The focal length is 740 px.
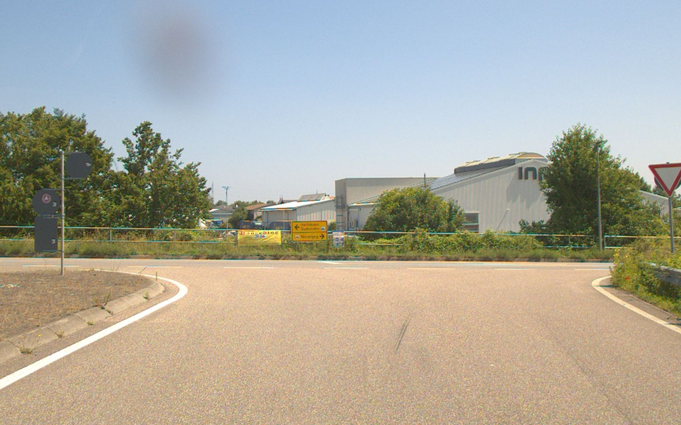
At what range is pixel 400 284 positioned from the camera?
1678 cm

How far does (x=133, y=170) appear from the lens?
38385mm

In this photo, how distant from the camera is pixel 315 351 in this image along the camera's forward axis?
26.5 feet

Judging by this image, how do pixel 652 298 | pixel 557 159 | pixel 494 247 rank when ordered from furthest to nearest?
pixel 557 159 > pixel 494 247 > pixel 652 298

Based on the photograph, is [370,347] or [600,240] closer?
[370,347]

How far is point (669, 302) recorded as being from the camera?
12.9 meters

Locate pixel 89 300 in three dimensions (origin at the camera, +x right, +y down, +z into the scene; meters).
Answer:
(-3.92, 1.31, 11.48)

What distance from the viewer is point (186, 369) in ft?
23.6

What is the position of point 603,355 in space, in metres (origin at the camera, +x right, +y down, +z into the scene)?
(2.81, 1.46, 8.09)

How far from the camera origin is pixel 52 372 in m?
6.81

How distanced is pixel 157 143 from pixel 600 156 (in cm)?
2440

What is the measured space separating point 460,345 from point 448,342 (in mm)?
204

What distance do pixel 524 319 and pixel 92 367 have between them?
6289 mm

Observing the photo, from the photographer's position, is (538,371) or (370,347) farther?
(370,347)

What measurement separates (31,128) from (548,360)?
1398 inches

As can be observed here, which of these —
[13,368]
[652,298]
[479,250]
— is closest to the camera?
[13,368]

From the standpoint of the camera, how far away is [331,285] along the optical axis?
642 inches

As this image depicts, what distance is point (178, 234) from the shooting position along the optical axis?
3703 centimetres

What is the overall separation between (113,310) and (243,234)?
84.3 ft

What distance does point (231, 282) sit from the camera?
17.0 m

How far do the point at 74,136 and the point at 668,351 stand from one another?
115ft

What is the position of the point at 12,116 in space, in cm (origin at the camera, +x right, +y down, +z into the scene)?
(-1769, -493, 3933)

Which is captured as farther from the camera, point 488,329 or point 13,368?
point 488,329
